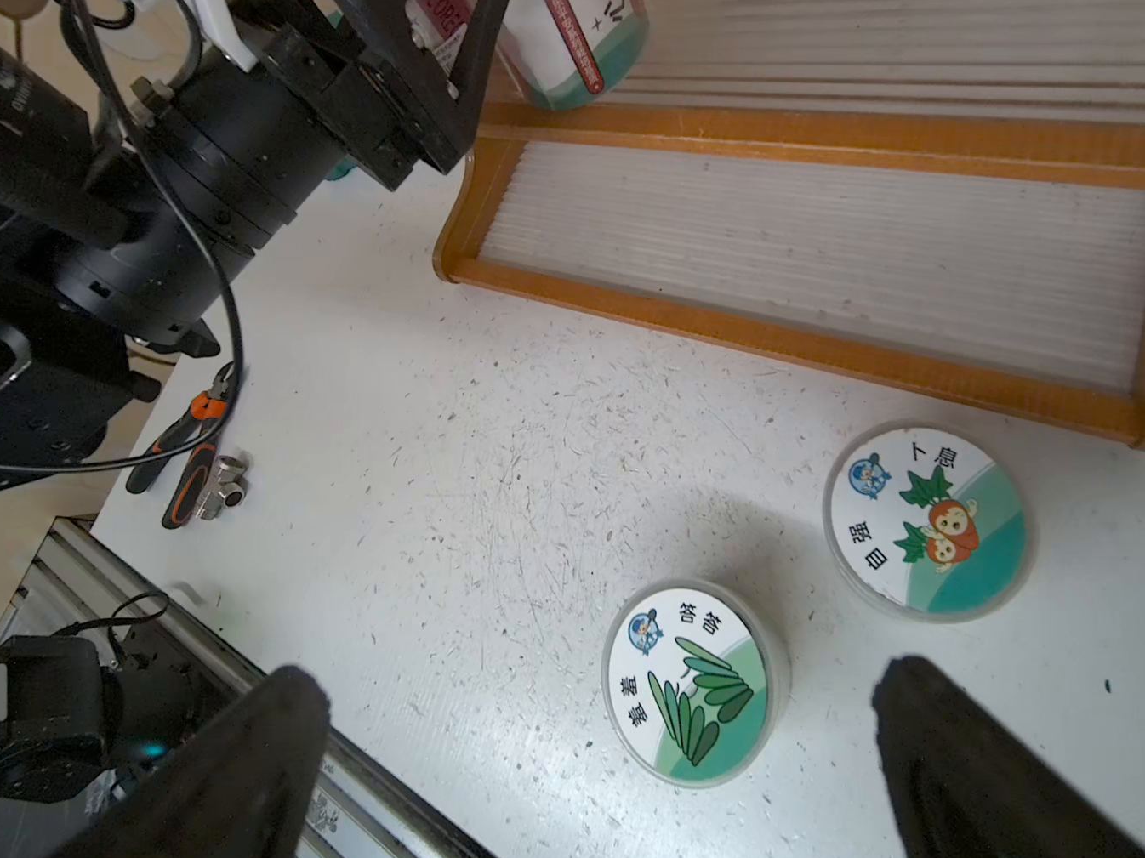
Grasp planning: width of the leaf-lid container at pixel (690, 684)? 0.079 m
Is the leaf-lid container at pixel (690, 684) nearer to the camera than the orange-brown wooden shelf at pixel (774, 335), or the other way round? the leaf-lid container
